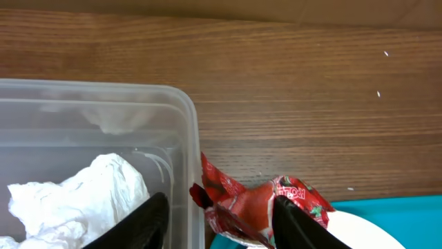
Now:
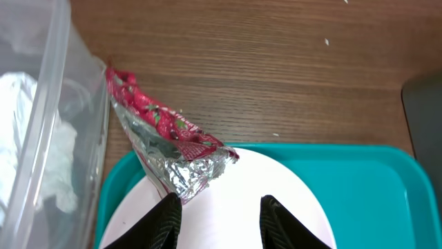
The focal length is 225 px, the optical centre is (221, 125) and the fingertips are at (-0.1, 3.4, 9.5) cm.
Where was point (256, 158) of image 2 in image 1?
[345, 217]
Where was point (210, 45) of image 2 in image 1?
[276, 108]
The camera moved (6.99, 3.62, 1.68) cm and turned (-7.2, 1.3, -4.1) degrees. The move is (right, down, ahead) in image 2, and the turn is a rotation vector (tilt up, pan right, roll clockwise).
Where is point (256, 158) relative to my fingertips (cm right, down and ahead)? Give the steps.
In image 1: (345, 217)
Lens distortion: small
With the camera's turn undone = (345, 217) rotated by (7.2, -1.3, 4.1) degrees = (328, 192)
Disparity in x = 328 - 256 = 72 px
Pixels from centre = 328 - 221 = 107 px
Depth = (focal length × move right - pixels from centre × move ahead) / disparity = (225 × 6.99 - 107 × 1.68) / 72 = (1572.75 - 179.76) / 72 = 1392.99 / 72 = 19.3 cm
Right of the camera = (x - centre x) × depth / focal length = (256 - 221) × 19.3 / 225 = 3.0 cm
Down from the camera = (y - centre y) × depth / focal length = (158 - 125) × 19.3 / 225 = 2.8 cm
From the fingertips = (right, down, depth) - fingertips = (3.0, 2.8, 19.3) - (-0.1, 3.4, 9.5) = (3.1, -0.6, 9.8) cm
Between the fingers? no
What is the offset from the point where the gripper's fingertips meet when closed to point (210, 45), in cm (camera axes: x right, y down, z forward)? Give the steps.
In image 1: (276, 108)
Lens distortion: small
With the camera's turn undone = (276, 108) rotated by (7.2, -1.3, 4.1) degrees = (274, 83)
Disparity in x = 274 - 210 = 64 px
Pixels from centre = 274 - 221 = 53 px
Depth = (focal length × move right - pixels from centre × move ahead) / disparity = (225 × 6.99 - 53 × 1.68) / 64 = (1572.75 - 89.04) / 64 = 1483.71 / 64 = 23.2 cm
Right of the camera = (x - centre x) × depth / focal length = (210 - 221) × 23.2 / 225 = -1.1 cm
Down from the camera = (y - centre y) × depth / focal length = (45 - 125) × 23.2 / 225 = -8.2 cm
From the fingertips = (right, down, depth) - fingertips = (-1.1, -8.2, 23.2) - (-0.1, 3.4, 9.5) = (-1.0, -11.6, 13.7) cm
Between the fingers? no
